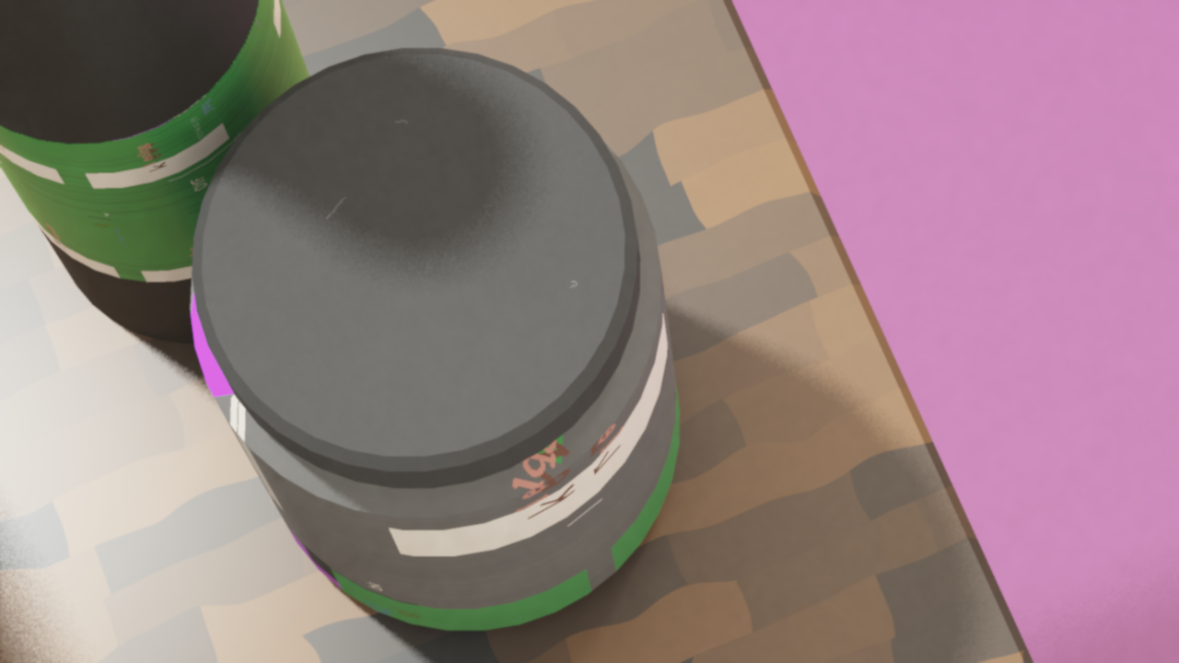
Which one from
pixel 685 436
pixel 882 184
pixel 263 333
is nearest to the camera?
pixel 263 333

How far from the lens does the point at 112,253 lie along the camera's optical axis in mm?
664

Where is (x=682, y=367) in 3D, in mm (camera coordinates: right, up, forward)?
(18, -7, 708)

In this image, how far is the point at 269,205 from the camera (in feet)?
1.977

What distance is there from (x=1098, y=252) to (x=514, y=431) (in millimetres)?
921

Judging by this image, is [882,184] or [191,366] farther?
[882,184]

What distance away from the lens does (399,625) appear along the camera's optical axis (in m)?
0.696

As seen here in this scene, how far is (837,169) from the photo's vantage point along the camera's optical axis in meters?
1.498

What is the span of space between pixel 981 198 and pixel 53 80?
3.093 ft

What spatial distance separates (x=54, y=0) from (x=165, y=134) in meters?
0.050

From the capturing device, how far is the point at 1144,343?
4.813 ft

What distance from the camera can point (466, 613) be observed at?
2.214 feet

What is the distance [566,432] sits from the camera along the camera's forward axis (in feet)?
1.983

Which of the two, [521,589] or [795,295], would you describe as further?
[795,295]

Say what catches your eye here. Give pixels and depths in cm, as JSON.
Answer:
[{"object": "jar", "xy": [440, 335], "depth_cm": 59.4}]

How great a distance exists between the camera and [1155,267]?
1477 millimetres

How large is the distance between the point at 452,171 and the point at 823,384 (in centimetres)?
13.0

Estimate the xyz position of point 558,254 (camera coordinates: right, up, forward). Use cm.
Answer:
(-0.5, 1.3, 59.7)
